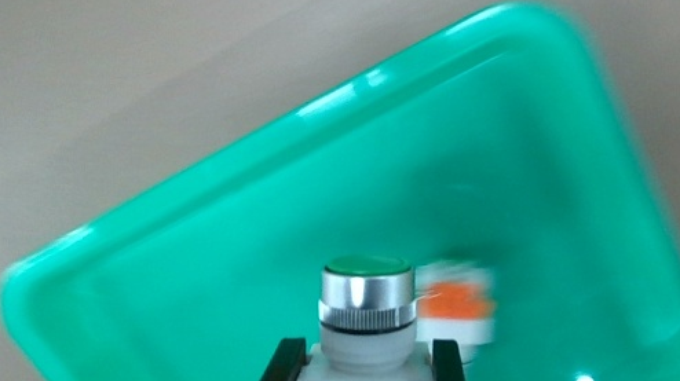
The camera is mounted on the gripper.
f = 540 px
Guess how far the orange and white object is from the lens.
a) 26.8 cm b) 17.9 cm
a)

